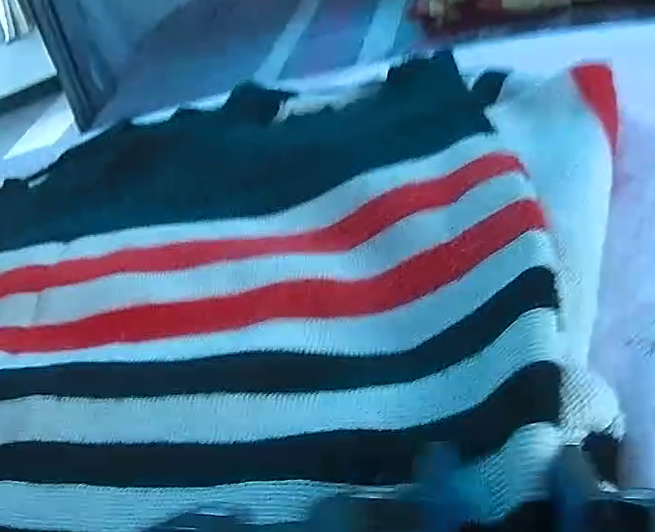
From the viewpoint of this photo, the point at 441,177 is 10.0 inches away.
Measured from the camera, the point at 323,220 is 10.7 inches away.
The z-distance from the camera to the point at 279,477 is 6.5 inches.
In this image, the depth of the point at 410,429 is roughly 6.4 inches.
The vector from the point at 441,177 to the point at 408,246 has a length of 1.4 inches.
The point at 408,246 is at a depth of 9.3 inches.
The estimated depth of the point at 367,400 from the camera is 7.6 inches.
